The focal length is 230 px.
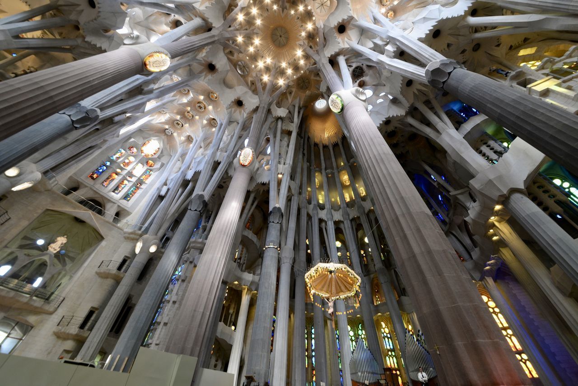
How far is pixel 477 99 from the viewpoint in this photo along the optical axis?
204 inches

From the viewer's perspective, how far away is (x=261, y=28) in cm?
1281

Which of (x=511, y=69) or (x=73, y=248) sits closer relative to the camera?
(x=511, y=69)

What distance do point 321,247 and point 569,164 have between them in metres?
14.4

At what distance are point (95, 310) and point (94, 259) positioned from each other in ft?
9.37

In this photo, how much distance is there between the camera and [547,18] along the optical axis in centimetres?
641

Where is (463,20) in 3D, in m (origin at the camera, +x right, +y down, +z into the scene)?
(6.88, -6.77, 8.91)

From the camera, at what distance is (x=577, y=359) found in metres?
7.45

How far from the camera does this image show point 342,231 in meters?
17.2

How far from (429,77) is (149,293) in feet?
42.8

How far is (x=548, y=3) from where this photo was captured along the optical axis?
6020 mm

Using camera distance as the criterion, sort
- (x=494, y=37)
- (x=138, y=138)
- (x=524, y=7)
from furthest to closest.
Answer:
(x=138, y=138) > (x=494, y=37) > (x=524, y=7)

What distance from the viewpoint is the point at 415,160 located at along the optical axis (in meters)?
14.4

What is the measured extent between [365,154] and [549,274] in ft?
24.6

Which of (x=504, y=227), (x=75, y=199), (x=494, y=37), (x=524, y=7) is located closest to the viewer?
(x=524, y=7)

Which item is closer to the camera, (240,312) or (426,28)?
(426,28)

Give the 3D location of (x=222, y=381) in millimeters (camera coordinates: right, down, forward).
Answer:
(-1207, 3440, 4133)

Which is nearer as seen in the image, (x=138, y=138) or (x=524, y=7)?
(x=524, y=7)

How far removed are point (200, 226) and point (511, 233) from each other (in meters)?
15.1

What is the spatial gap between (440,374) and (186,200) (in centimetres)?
1376

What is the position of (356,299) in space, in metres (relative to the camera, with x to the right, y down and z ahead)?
(3.96, 6.30, 13.36)

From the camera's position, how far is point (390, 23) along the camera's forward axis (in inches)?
367

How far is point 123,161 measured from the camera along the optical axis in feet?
57.7
